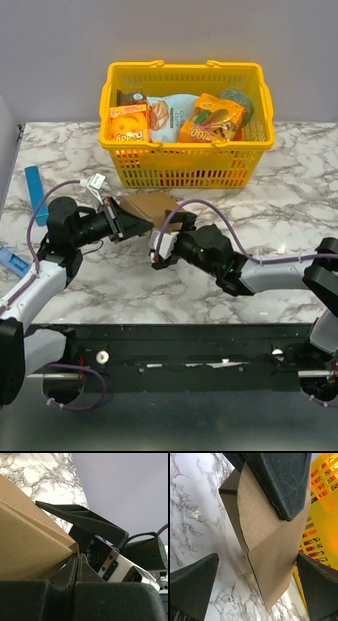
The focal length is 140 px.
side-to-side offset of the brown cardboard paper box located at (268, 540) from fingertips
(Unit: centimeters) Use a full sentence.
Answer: The left-right offset of the brown cardboard paper box located at (268, 540) with respect to the end effector is 0.9 centimetres to the right.
